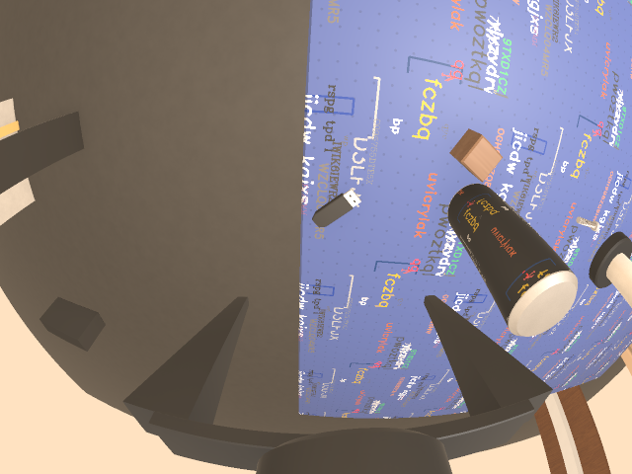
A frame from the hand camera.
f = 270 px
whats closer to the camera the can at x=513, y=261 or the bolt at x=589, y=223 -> the can
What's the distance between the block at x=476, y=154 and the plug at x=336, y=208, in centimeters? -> I get 12.5 cm.
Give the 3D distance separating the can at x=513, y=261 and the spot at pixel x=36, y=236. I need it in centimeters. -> Best guess: 236.7 cm.
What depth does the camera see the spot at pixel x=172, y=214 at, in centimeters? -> 101.7 cm, roughly.
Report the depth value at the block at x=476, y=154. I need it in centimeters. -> The block at x=476, y=154 sits about 17.5 cm away.
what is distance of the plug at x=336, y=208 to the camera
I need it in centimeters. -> It's roughly 23.3 cm from the lens.
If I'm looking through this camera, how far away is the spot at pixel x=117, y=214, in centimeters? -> 104.3 cm.
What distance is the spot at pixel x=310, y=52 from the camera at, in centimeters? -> I'd say 17.3 cm.
